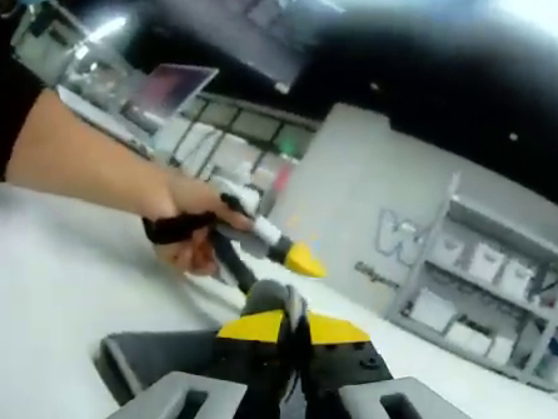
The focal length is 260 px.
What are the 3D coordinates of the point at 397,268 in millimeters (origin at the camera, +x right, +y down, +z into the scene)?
(1212, 624, 2512)

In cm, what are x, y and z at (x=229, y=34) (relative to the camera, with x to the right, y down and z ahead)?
(-13.7, -46.5, 58.9)

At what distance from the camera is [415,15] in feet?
5.129

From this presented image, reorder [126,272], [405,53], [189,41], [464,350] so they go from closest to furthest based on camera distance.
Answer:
1. [126,272]
2. [189,41]
3. [464,350]
4. [405,53]

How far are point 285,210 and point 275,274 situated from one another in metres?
2.233

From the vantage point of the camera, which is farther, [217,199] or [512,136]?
[512,136]

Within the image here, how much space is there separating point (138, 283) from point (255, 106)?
4643mm

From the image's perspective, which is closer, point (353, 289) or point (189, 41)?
point (189, 41)

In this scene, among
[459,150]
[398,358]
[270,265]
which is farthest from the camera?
[459,150]

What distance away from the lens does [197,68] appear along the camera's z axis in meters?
0.602

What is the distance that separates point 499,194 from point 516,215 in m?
0.326

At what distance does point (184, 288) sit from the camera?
1.087 feet

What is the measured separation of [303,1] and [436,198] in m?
2.607

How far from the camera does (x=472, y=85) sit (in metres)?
1.820

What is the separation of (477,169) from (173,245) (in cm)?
325.8

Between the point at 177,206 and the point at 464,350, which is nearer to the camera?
the point at 177,206

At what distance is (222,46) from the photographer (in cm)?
59.5

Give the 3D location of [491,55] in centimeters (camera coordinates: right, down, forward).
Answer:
(176.1, -124.4, 138.5)

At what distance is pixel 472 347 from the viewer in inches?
65.76

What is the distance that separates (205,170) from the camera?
4562 mm

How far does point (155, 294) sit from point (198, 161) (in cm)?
474.5

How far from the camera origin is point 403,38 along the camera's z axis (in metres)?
1.880

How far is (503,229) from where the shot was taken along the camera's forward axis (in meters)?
1.728
